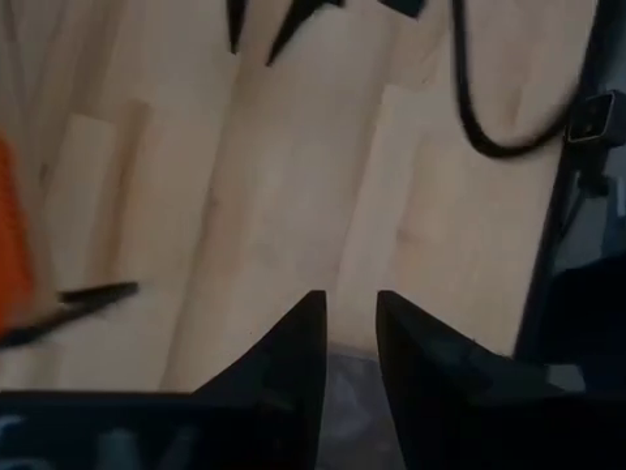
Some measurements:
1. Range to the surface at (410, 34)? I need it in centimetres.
I'd estimate 41.6 cm.
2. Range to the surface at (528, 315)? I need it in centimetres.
I'd estimate 44.6 cm.
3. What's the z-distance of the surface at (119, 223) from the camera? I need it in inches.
Estimated at 15.4 in.
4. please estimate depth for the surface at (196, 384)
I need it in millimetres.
Estimated at 405 mm.
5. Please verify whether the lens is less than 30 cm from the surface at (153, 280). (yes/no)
no
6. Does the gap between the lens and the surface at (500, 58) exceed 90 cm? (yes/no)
no
